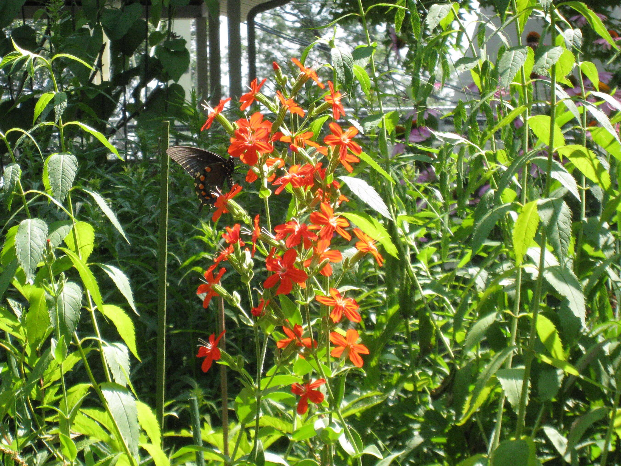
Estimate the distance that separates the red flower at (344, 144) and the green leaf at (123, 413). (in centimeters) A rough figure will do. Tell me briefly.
Straight line: 35 cm.
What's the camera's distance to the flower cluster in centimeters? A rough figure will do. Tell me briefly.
I'd estimate 81 cm.
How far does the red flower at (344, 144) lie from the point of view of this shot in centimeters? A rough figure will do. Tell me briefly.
86 cm or so.
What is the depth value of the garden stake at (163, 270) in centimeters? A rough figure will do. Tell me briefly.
89 cm.
